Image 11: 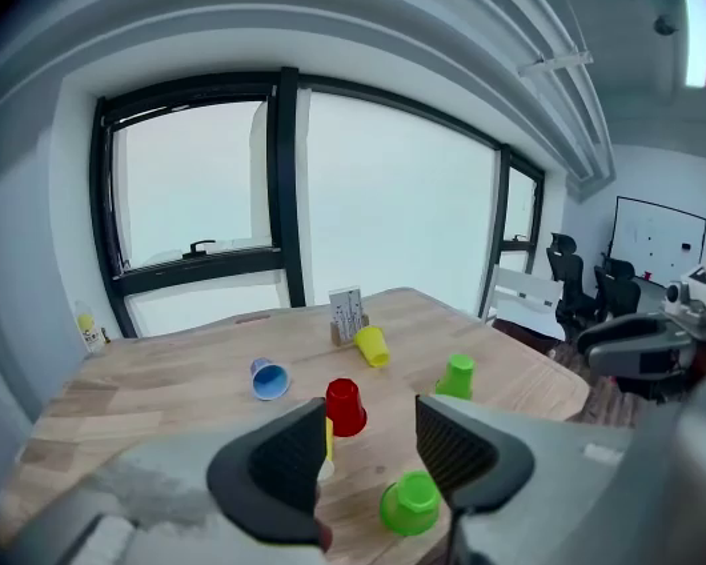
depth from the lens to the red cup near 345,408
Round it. 0.26 metres from the camera.
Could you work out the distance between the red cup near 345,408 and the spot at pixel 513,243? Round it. About 2.21 metres.
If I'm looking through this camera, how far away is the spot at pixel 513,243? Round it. That's 1.65 metres.
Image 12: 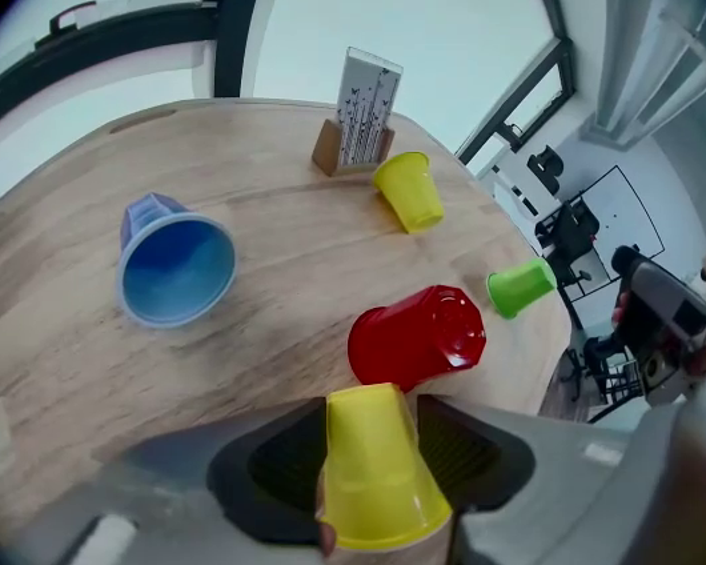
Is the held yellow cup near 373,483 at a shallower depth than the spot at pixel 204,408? Yes
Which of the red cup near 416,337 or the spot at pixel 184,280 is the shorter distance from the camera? It's the red cup near 416,337.
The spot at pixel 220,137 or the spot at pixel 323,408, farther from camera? The spot at pixel 220,137 is more distant.
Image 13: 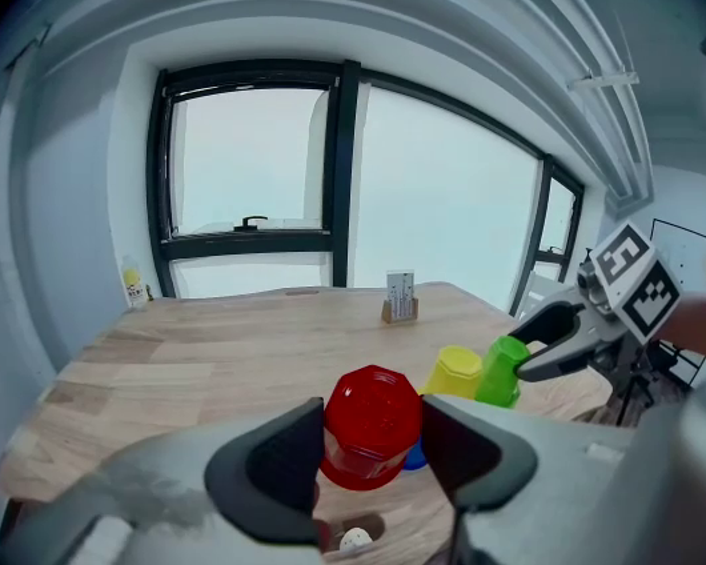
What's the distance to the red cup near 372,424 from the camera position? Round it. 0.08 metres.
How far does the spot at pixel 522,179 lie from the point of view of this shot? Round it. Approximately 1.20 metres.
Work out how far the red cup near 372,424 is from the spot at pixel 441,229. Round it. Around 1.29 metres.
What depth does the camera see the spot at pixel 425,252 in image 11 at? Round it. Depth: 1.31 metres.
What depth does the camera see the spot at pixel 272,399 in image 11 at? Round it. It's about 0.34 metres away.
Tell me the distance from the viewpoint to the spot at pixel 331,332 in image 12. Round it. Depth: 0.15 metres.
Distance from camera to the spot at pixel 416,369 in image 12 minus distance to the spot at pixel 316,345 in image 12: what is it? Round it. Around -0.04 metres, I think.
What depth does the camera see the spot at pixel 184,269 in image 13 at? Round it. 0.87 metres, roughly.
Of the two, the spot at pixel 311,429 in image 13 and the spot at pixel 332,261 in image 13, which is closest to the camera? The spot at pixel 311,429 in image 13, it seems.
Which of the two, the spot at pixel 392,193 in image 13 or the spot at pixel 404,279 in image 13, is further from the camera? the spot at pixel 392,193 in image 13
